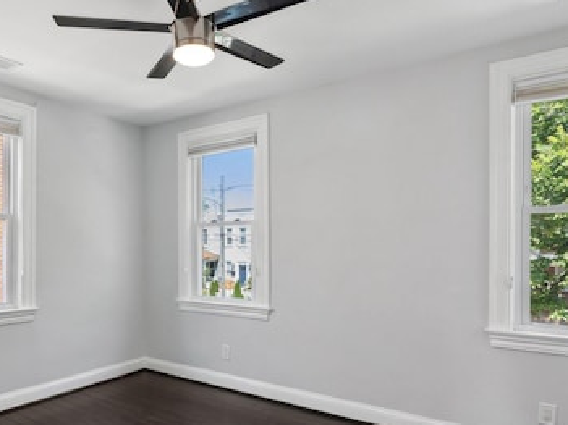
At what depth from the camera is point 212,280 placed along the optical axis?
4372mm

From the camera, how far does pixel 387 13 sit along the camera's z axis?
2796 millimetres

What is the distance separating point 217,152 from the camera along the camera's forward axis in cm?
439

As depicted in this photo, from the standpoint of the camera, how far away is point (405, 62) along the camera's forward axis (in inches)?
136

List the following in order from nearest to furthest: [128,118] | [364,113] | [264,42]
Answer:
[264,42]
[364,113]
[128,118]

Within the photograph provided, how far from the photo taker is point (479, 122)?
3.26 meters

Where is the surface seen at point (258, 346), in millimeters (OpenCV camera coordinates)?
(-252, 1210, 3922)

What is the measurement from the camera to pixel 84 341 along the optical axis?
3.91m

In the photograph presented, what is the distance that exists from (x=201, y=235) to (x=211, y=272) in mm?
399

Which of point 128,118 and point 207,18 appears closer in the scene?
point 207,18

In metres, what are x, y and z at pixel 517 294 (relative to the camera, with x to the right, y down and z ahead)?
(1.46, 0.55, 3.12)

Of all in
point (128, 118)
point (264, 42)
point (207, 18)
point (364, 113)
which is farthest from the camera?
point (128, 118)

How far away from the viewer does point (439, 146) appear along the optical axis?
336 centimetres

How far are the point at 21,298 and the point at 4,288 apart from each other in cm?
16

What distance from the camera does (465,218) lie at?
10.6 ft

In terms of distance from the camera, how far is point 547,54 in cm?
311

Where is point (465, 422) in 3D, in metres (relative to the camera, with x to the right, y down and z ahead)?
(1.18, 1.42, 3.11)

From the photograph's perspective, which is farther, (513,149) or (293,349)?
(293,349)

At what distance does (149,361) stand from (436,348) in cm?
288

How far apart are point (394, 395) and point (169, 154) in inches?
121

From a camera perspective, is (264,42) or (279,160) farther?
(279,160)

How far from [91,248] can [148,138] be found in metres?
1.39

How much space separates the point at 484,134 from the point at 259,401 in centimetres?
267
